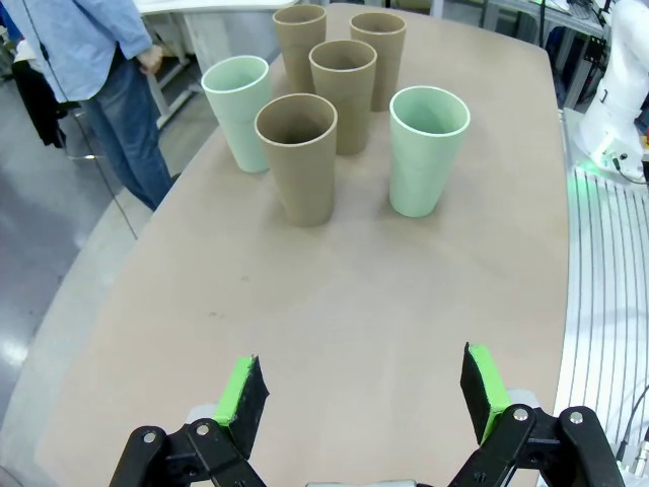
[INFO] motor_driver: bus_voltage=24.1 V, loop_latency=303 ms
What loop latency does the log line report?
The log line reports a loop latency of 303 ms.
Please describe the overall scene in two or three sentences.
A group of tan and pale green cups stands on a table with a light brown surface, with two black gripper fingers with bright green parts reaching in from the bottom. A person in a blue shirt and jeans stands off to the left, and part of a white robot arm is visible on the right.
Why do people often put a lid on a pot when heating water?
A lid traps heat and steam, so the water comes to a boil faster.
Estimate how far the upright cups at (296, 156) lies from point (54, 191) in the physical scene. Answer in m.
About 1.936 m
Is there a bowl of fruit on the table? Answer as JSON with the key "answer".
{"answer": "no"}
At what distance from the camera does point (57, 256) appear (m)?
About 1.459 m
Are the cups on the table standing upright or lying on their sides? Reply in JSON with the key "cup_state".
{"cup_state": "upright"}
